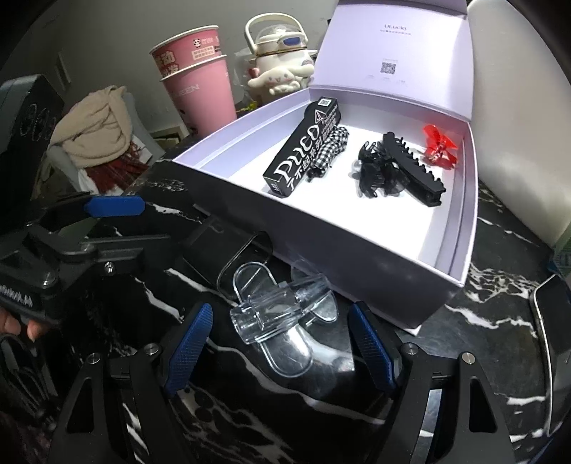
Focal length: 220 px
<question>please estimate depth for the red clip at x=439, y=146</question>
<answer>17.0 centimeters from the camera.</answer>
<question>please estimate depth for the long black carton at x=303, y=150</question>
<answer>17.8 centimeters from the camera.</answer>
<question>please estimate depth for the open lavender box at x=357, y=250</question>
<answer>9.2 centimeters from the camera.</answer>
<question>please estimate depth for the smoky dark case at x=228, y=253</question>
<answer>12.4 centimeters from the camera.</answer>
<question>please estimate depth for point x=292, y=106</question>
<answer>25.1 centimeters from the camera.</answer>
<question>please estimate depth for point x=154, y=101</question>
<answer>72.8 centimeters from the camera.</answer>
